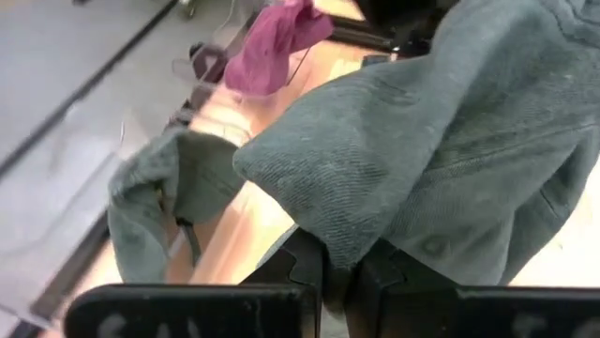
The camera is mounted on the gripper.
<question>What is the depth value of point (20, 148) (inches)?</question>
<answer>61.7 in.</answer>
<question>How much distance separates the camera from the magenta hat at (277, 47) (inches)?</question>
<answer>16.4 in.</answer>
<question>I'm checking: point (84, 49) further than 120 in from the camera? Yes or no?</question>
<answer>No.</answer>
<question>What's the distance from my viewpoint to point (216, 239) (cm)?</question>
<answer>40.7 cm.</answer>
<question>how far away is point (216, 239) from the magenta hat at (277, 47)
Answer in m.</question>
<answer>0.274 m.</answer>
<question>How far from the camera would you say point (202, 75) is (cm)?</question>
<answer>57.4 cm.</answer>
